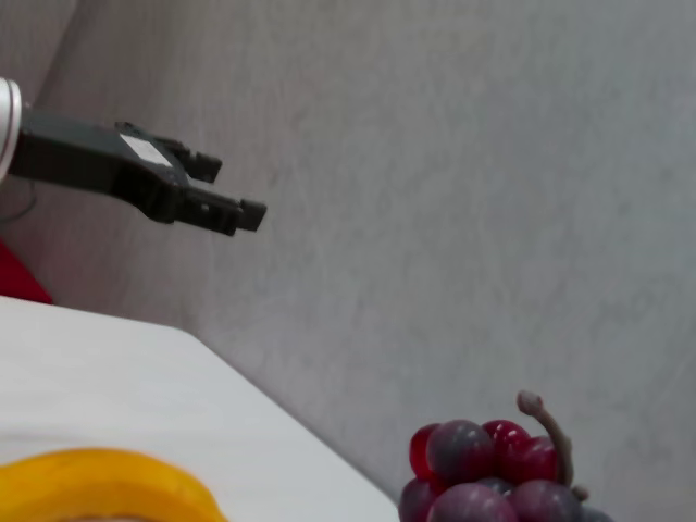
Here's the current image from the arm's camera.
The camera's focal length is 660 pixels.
measured depth of the spot at pixel (108, 44): 131 centimeters.
the spot at pixel (210, 409) distance to camera: 68 centimeters.
camera range gap the spot at pixel (301, 109) over the spot at pixel (513, 347): 28 centimeters.
the spot at pixel (442, 246) z-depth: 70 centimeters.
the spot at pixel (396, 54) camera range: 81 centimeters.
